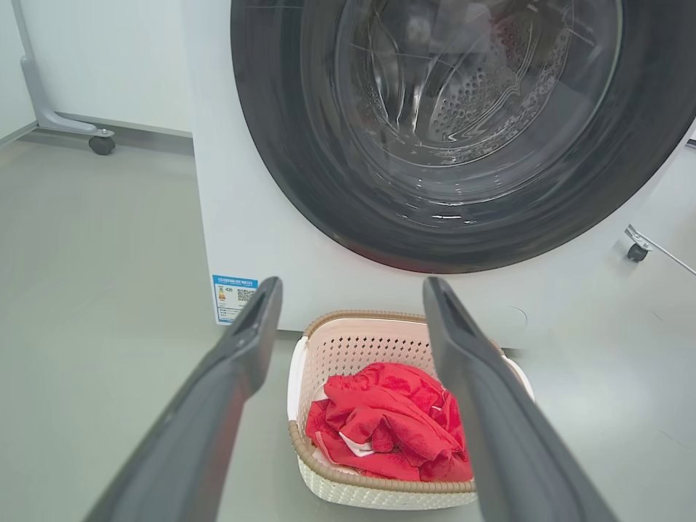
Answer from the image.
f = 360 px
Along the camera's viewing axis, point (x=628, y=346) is 84.0 cm out.
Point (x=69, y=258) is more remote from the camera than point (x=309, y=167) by 30.1 cm.
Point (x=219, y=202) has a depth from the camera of 48.8 cm.
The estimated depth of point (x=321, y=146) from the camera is 41.7 cm.
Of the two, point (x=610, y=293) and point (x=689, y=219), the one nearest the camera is point (x=610, y=293).
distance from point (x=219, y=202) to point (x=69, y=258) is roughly 47.6 cm
